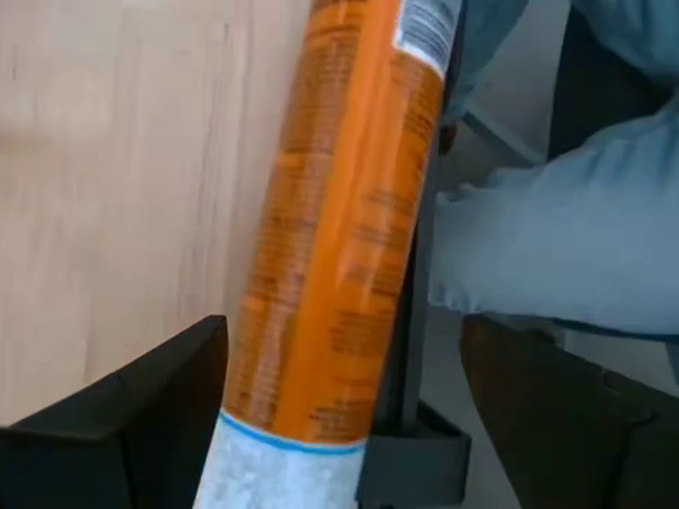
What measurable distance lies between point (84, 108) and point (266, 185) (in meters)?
0.072

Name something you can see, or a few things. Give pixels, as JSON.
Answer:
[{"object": "clothed limb", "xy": [586, 212]}]

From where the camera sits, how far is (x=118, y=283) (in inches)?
6.33

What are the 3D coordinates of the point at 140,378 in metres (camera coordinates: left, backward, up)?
(0.031, -0.069, -0.019)

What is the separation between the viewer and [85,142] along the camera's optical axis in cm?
15.9

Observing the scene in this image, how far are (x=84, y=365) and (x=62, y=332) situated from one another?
1.4 centimetres

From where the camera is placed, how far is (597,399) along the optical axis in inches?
2.66

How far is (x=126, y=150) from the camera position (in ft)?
0.534

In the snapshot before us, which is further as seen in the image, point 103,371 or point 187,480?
point 103,371

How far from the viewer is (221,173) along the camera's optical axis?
0.560 ft

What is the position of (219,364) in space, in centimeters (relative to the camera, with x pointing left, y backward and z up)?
(2.5, -9.6, -2.3)

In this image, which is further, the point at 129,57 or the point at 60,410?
the point at 129,57

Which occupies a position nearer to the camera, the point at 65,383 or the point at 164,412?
the point at 164,412

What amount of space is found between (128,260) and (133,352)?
3.4 cm

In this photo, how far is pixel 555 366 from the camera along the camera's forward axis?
0.078 metres

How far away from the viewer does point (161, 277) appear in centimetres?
16.5

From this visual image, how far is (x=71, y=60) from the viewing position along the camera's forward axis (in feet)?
0.521

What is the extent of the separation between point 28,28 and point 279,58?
0.090 metres
